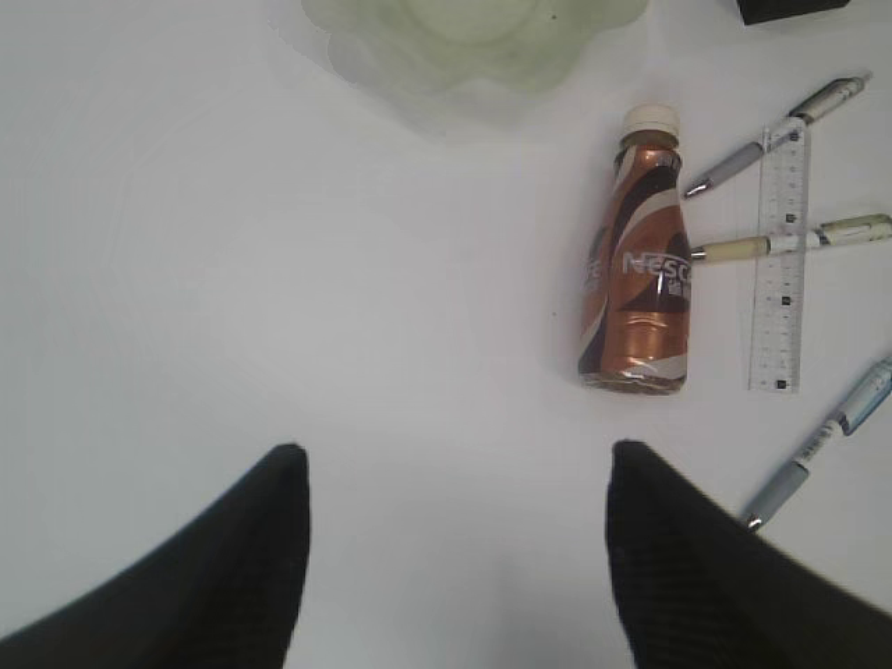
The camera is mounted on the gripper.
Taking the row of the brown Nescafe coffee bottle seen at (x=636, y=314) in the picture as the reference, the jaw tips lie below it.
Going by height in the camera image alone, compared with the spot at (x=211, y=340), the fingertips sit lower.
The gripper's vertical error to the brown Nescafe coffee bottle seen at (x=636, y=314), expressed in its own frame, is 6 cm down.
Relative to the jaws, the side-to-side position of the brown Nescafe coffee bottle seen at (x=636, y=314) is 9 cm to the right.
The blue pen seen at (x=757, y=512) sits 32 cm from the gripper's fingertips.
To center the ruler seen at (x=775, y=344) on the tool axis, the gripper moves 19 cm to the right and 9 cm down.
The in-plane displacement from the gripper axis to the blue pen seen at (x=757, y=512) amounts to 17 cm to the right and 17 cm down.
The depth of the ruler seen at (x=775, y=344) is 41 cm.
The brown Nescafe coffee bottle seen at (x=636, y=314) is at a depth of 36 cm.
